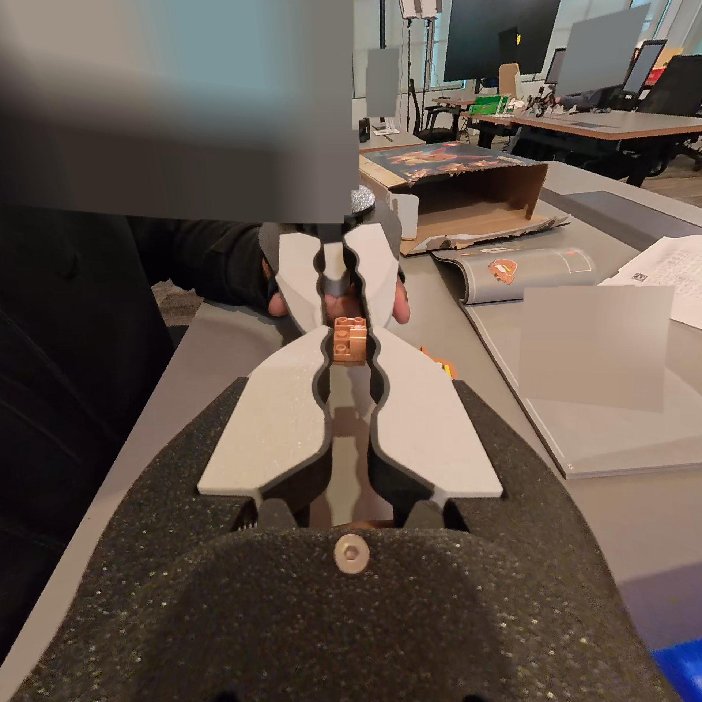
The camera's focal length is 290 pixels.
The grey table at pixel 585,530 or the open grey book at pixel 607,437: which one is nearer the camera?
Comparing the grey table at pixel 585,530 and the open grey book at pixel 607,437, the smaller distance from the camera belongs to the grey table.
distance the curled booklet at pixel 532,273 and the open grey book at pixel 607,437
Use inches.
A straight line from the curled booklet at pixel 532,273 to the open grey book at pixel 607,437 would be 6.6 inches long.
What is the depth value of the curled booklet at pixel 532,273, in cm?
The curled booklet at pixel 532,273 has a depth from the camera of 29.4 centimetres.
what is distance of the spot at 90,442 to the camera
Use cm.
From the lens, the spot at 90,442 is about 20.4 centimetres away.
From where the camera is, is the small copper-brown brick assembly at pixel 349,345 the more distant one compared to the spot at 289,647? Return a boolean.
True
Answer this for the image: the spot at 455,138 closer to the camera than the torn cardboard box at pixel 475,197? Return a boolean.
False
